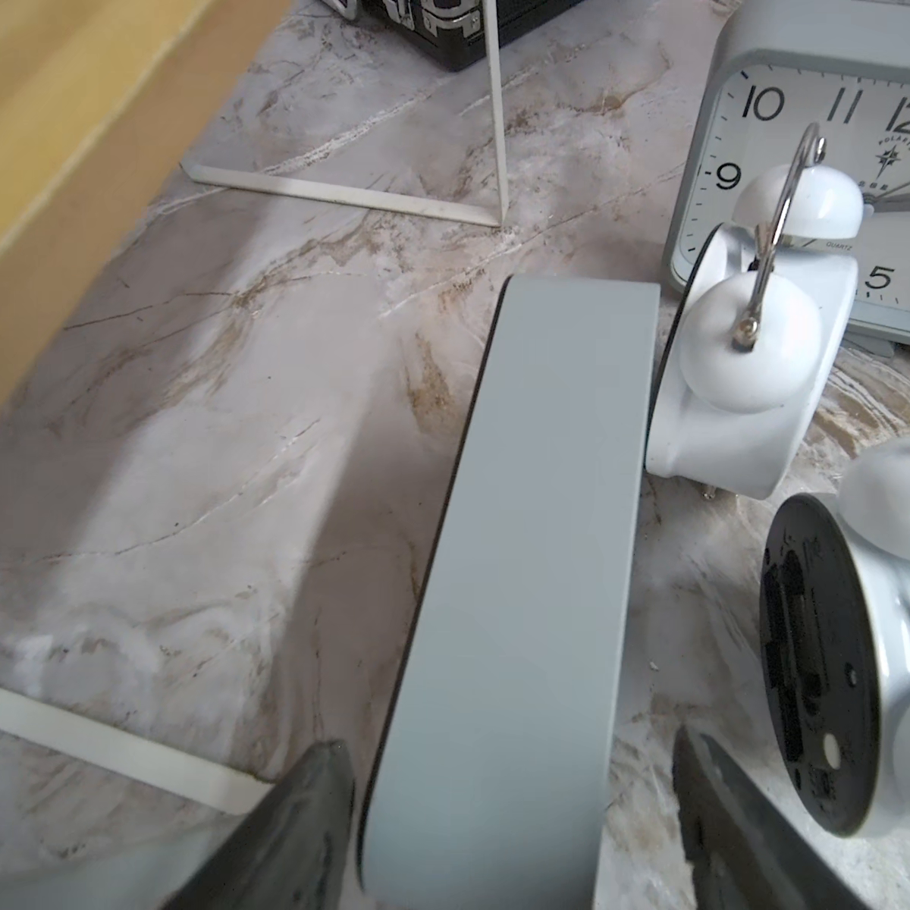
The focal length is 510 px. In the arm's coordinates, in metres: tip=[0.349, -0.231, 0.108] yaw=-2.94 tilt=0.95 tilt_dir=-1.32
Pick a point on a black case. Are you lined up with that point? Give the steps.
Black case: pixel (440, 39)
Going straight down, the gripper lands at: (515, 762)
Error right in the picture ≈ -0.052 m
Error up in the picture ≈ 0.385 m
Picture right, in the arm's axes = (cos(yaw), sin(yaw)) = (cos(-2.94), sin(-2.94)) = (-0.980, -0.200)
Picture up, in the arm's axes = (-sin(yaw), cos(yaw)) = (0.200, -0.980)
Move = error right · picture right + error up · picture up = -0.052 · (-0.980, -0.200) + 0.385 · (0.200, -0.980) = (0.128, -0.367) m
New position = tip + move = (0.349, -0.231) + (0.128, -0.367) = (0.477, -0.598) m
Length of the move = √(0.128² + (-0.367)²) = 0.389 m
Lined up (within 0.02 m)? 0.389 ≥ 0.02, so no
